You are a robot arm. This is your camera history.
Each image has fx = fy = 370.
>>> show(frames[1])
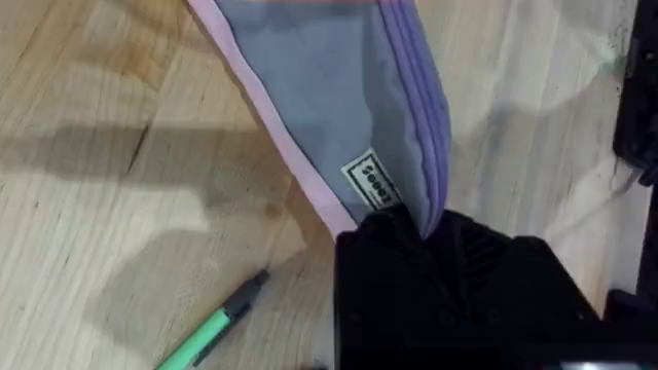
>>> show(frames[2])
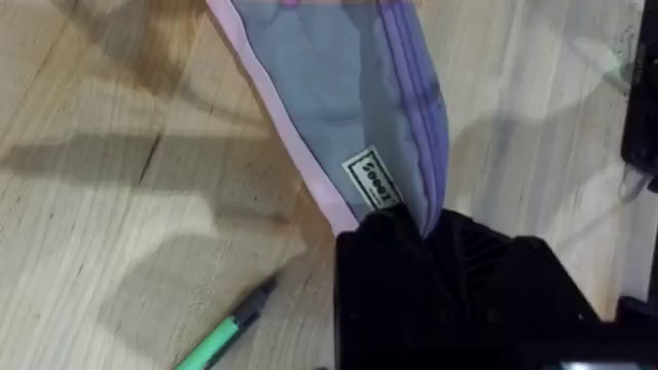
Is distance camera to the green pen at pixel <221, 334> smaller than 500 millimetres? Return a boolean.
true
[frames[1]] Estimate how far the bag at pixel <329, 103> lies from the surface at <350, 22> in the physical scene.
38 millimetres
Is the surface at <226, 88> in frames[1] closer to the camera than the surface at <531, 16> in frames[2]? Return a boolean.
true
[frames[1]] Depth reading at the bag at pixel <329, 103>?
183 millimetres
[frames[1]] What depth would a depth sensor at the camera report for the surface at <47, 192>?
194 millimetres
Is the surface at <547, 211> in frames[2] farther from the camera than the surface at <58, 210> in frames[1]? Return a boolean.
true
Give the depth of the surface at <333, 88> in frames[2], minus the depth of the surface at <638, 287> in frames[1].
-178 millimetres
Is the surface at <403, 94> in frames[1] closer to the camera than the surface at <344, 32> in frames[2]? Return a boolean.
true
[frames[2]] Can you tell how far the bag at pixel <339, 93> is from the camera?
185 millimetres
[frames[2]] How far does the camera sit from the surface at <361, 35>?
185 millimetres
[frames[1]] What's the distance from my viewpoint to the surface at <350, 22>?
174 millimetres
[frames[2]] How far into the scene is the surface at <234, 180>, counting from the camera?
233 millimetres
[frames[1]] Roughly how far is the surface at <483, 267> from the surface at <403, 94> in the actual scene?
79 millimetres
